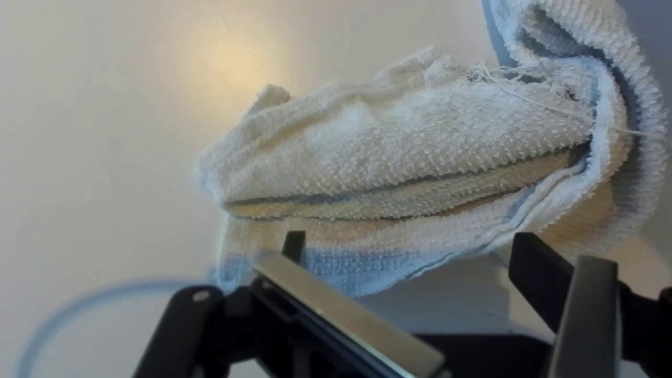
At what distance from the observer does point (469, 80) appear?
223 millimetres

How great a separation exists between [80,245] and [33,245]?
0.083 feet

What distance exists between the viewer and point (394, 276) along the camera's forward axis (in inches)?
7.99

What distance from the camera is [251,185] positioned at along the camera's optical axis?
0.187m

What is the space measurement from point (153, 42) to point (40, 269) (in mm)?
148

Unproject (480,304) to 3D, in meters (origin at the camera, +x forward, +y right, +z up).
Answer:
(0.224, 0.083, -0.066)

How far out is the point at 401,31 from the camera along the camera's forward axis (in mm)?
236

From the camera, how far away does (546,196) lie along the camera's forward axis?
0.630ft

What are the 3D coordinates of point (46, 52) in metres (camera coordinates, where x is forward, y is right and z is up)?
(0.215, -0.162, 0.077)

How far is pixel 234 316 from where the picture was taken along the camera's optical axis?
102 millimetres

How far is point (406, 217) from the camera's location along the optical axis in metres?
0.210

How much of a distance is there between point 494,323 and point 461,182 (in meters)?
0.091

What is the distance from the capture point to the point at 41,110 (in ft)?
0.706

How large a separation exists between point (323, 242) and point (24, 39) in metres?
0.200

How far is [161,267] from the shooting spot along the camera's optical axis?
231 millimetres

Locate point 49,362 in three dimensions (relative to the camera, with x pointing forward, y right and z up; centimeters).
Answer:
(22.9, -17.2, -10.2)

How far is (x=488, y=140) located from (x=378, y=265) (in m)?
0.084

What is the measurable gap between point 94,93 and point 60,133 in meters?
0.030
